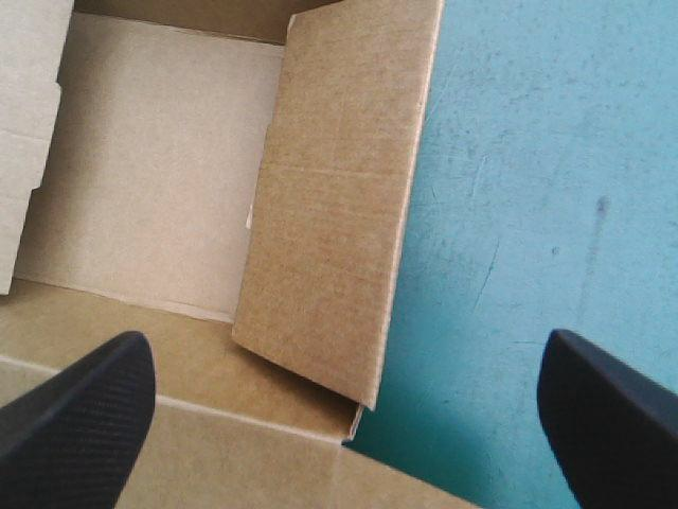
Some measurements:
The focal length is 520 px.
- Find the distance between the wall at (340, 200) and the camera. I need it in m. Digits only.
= 0.234
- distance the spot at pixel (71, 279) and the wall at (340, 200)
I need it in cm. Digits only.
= 20.3
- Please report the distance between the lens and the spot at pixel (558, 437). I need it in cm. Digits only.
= 11.2
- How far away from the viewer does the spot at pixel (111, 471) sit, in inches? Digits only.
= 4.1
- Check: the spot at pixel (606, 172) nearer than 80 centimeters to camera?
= yes
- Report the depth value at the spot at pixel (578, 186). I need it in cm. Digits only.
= 30.7
